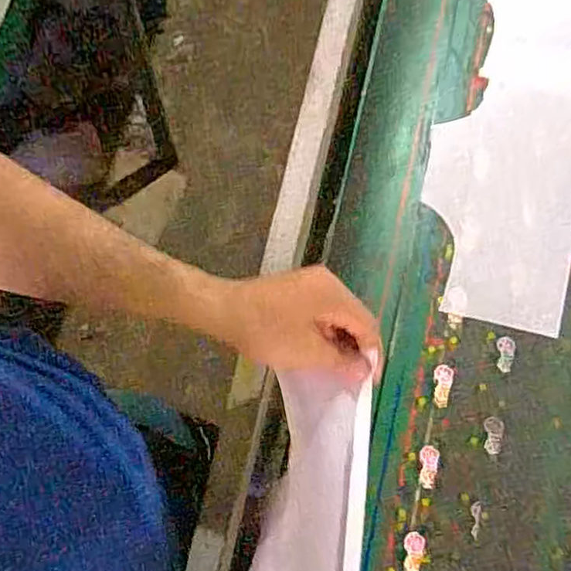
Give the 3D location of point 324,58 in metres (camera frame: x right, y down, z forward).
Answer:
(0.041, -0.235, 0.702)

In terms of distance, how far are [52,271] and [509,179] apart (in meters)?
0.455

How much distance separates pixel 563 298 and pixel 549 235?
0.067 m

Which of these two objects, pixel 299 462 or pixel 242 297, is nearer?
pixel 242 297

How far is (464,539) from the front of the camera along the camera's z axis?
48.7cm

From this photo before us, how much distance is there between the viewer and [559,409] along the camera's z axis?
21.12 inches

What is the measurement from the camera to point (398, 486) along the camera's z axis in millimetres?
503

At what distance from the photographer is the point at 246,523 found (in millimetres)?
498

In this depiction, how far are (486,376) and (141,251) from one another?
0.334m

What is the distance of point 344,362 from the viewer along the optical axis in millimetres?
456

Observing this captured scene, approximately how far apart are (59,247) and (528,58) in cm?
54.4

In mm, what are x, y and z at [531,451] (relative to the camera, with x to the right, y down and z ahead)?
(222, 153, 521)

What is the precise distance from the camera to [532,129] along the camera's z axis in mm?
661

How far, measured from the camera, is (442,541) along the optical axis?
1.591 feet

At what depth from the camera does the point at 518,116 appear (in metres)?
0.669

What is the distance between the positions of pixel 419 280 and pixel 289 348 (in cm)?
19.1

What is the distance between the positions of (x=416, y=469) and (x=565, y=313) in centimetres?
21.0

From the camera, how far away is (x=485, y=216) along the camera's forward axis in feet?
2.011

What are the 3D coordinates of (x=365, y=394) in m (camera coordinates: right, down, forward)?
(0.062, 0.086, 0.446)
